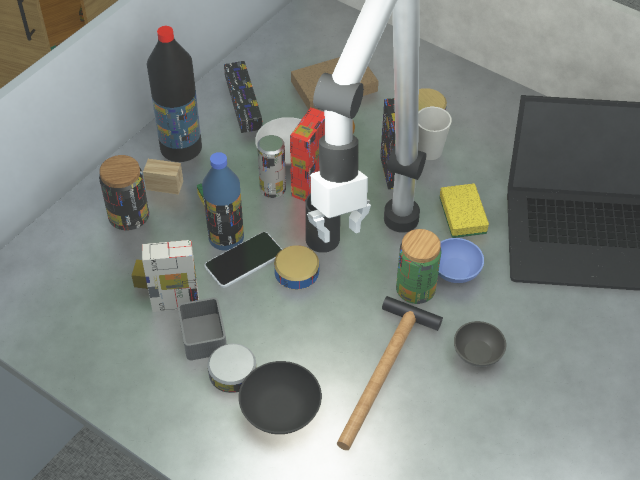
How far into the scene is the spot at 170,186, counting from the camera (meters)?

2.15 m from the camera.

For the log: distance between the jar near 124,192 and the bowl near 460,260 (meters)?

Approximately 0.65 m.

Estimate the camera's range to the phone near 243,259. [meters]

The camera is 2.05 m from the phone near 243,259.

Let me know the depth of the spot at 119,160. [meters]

Estimated at 2.03 m.

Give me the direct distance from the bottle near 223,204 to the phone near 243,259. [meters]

Estimated: 0.13 m.

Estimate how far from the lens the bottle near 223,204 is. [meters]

It's about 1.97 m away.

